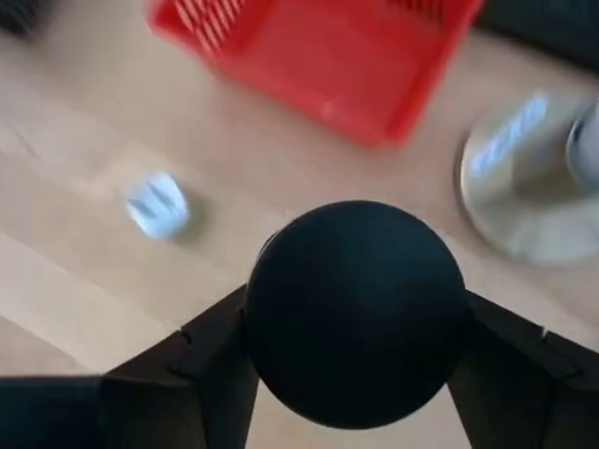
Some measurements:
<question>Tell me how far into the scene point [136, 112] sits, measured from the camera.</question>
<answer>Estimated at 0.274 meters.</answer>
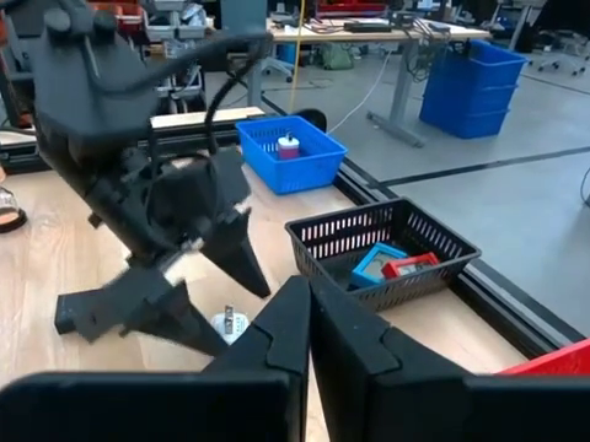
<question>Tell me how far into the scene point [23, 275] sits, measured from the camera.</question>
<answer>Estimated at 0.376 meters.</answer>
